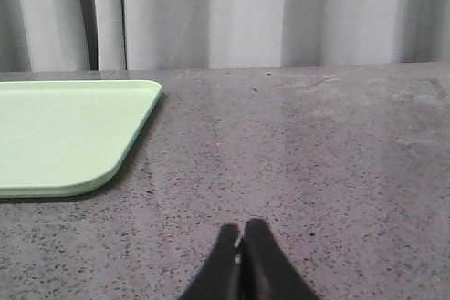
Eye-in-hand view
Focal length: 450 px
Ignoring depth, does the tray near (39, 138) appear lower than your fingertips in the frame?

no

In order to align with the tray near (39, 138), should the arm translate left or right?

left

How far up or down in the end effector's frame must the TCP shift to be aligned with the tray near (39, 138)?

down by 8.2 centimetres

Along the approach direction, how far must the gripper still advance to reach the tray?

29.4 centimetres

